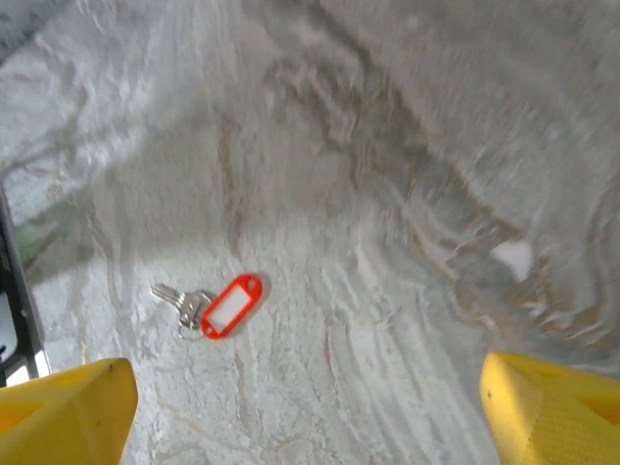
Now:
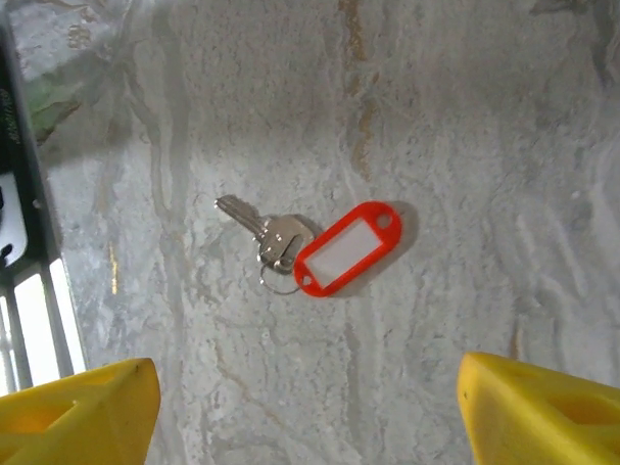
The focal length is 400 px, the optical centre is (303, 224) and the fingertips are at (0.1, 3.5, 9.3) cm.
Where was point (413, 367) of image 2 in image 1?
[274, 372]
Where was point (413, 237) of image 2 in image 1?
[268, 292]
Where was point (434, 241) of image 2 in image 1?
[280, 292]
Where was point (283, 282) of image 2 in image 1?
[195, 334]
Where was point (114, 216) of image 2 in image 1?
[83, 311]
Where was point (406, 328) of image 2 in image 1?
[268, 349]
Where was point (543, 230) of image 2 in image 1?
[335, 275]
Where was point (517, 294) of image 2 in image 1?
[325, 315]
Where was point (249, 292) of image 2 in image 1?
[175, 346]
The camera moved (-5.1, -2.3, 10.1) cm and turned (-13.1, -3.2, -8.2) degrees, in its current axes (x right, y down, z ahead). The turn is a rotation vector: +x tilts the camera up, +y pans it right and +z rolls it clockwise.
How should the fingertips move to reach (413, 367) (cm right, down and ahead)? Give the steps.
Match in image 1: (274, 372)
Lens distortion: small
With the camera's turn undone = (274, 372) rotated by (13.1, 3.2, 8.2) degrees = (284, 271)
Parallax in x = 284 - 413 = -129 px
Pixels from centre = 284 - 303 = -19 px
Depth = (focal length * move right - pixels from centre * move ahead) / parallax = (400 * (-5.1) - (-19) * 10.1) / (-129) = (-2040 - (-191.9)) / (-129) = -1848.1 / (-129) = 14.3 cm
Right of the camera = (x - centre x) * depth / focal length = (413 - 303) * 14.3 / 400 = 3.9 cm
Down from the camera = (y - centre y) * depth / focal length = (367 - 224) * 14.3 / 400 = 5.1 cm
Offset = (right, down, depth) - fingertips = (3.9, 5.1, 14.3) - (0.1, 3.5, 9.3) = (3.8, 1.6, 5.0) cm
Between the fingers? no
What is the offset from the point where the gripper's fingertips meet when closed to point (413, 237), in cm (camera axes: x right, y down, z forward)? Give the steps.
Match in image 1: (268, 292)
Lens distortion: small
With the camera's turn undone = (268, 292) rotated by (13.1, 3.2, 8.2) degrees = (288, 196)
Parallax in x = 288 - 413 = -125 px
Pixels from centre = 288 - 303 = -15 px
Depth = (focal length * move right - pixels from centre * move ahead) / parallax = (400 * (-5.1) - (-15) * 10.1) / (-125) = (-2040 - (-151.5)) / (-125) = -1888.5 / (-125) = 15.1 cm
Right of the camera = (x - centre x) * depth / focal length = (413 - 303) * 15.1 / 400 = 4.2 cm
Down from the camera = (y - centre y) * depth / focal length = (237 - 224) * 15.1 / 400 = 0.5 cm
Offset = (right, down, depth) - fingertips = (4.2, 0.5, 15.1) - (0.1, 3.5, 9.3) = (4.1, -3.0, 5.8) cm
Between the fingers? no
